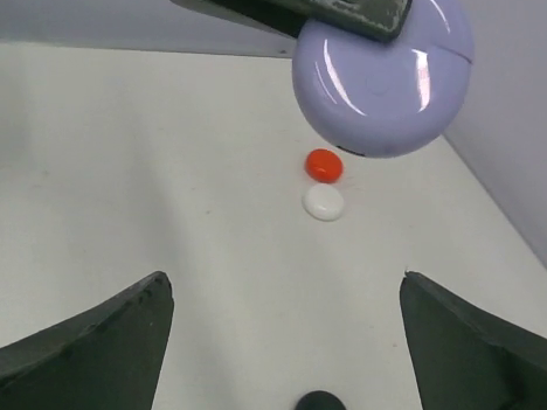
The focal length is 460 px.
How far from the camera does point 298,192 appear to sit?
547 millimetres

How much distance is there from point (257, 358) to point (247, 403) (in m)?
0.041

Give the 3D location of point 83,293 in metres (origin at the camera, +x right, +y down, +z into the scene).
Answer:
(-0.163, 0.076, 0.392)

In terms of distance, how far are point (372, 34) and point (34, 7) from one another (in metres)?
0.668

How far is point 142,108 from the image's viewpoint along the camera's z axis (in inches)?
22.35

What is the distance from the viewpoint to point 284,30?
5.50 inches

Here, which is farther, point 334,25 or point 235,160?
point 235,160

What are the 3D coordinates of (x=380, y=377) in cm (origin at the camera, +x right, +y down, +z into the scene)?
(10.1, 16.3, 41.6)

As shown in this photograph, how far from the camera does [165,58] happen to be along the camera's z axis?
647 millimetres

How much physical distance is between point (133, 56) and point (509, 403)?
644 mm

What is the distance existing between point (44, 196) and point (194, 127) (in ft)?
0.644

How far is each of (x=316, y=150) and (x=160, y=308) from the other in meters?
0.461

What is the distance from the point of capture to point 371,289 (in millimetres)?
482

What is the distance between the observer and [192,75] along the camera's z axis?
641 mm

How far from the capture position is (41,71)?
55.8 cm

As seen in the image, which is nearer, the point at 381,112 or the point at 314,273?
the point at 381,112

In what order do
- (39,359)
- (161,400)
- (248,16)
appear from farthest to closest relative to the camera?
(161,400) → (248,16) → (39,359)

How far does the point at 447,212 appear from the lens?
1.990ft

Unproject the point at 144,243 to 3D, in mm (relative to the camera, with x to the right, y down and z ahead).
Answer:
(-124, 38, 442)

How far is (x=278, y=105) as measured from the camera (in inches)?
25.65

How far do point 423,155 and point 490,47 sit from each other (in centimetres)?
18.8

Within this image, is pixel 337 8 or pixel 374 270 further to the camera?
pixel 374 270

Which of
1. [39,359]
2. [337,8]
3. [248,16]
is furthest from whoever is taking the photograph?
[248,16]
